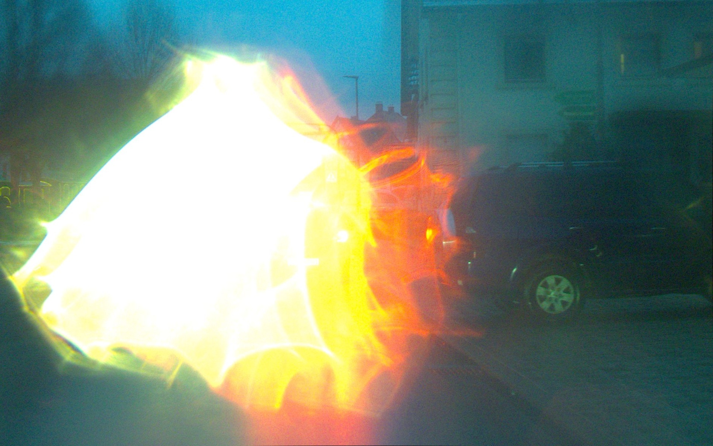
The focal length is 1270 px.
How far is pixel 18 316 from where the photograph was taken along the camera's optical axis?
29628 mm

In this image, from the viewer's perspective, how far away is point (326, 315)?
2119 cm

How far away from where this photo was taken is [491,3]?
33.7 m

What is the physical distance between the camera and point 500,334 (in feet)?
48.1

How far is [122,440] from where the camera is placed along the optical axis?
7897mm

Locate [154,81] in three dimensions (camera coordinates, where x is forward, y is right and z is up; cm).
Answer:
(6440, -1009, 686)

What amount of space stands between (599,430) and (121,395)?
3607 millimetres

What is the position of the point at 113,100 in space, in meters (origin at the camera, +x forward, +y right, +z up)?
(29.85, -5.64, 2.75)

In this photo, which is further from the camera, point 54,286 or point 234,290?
point 54,286

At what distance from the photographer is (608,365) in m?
11.3

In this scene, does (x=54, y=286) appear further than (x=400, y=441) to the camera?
Yes

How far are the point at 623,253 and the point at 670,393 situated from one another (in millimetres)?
5114

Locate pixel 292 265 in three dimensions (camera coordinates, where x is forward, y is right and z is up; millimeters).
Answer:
(21190, -1020, -772)

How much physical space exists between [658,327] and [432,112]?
86.2 ft

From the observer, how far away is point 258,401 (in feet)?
31.4

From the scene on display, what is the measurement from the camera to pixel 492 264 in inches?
571

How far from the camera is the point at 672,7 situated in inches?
1323

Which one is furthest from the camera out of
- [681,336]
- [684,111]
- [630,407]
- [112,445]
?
[684,111]

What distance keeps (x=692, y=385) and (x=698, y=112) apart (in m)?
23.8

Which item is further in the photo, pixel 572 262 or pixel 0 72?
pixel 0 72

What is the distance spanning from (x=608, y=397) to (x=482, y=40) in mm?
25015

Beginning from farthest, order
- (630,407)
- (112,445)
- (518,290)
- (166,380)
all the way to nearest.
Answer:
1. (518,290)
2. (166,380)
3. (630,407)
4. (112,445)

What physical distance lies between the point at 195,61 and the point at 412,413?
58270mm
